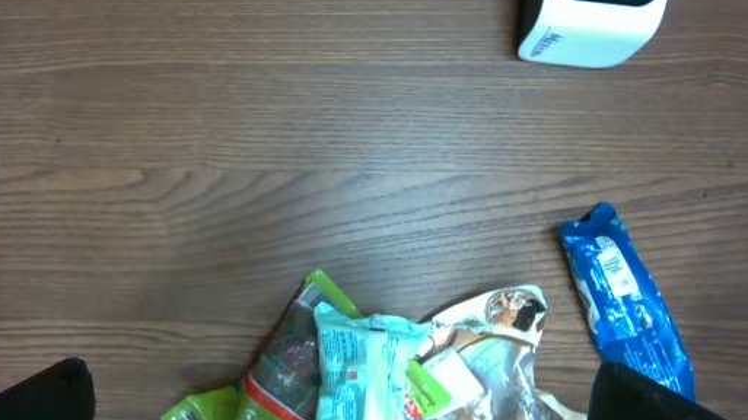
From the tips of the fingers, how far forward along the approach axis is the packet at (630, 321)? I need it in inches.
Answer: About 8.6 in.
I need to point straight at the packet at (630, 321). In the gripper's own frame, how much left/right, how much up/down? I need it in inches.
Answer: Right 8.9 in, down 6.1 in.
